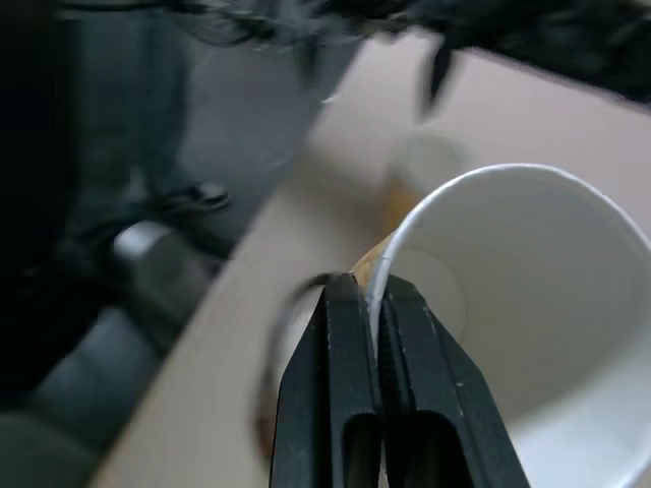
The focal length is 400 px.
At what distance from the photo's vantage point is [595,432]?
0.098m

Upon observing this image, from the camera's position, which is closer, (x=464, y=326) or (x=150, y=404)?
(x=464, y=326)

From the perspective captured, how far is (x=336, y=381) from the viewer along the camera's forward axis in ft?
0.198

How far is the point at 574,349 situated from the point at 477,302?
0.116ft

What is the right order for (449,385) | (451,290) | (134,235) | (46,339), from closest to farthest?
(449,385) → (451,290) → (46,339) → (134,235)

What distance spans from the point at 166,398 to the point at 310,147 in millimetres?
284

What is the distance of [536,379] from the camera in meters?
0.116

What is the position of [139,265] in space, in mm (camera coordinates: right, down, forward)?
(-203, 25, 459)

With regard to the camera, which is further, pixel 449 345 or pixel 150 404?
pixel 150 404

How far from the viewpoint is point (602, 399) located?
101 millimetres

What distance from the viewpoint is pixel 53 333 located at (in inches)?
14.75

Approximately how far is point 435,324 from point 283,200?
331mm

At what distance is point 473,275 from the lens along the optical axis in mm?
137

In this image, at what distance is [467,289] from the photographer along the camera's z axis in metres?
0.143

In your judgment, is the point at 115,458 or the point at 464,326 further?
the point at 115,458

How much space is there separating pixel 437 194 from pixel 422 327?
0.030m

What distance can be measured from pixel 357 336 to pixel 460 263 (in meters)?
0.083

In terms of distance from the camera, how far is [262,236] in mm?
365

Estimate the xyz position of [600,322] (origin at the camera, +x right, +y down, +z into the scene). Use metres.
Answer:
(0.073, 0.021, 0.104)

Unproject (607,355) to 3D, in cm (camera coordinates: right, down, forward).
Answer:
(7.4, 2.9, 10.3)

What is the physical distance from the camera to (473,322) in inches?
5.62

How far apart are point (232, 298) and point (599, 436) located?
0.268 meters

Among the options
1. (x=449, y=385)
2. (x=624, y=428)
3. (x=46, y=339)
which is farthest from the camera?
(x=46, y=339)
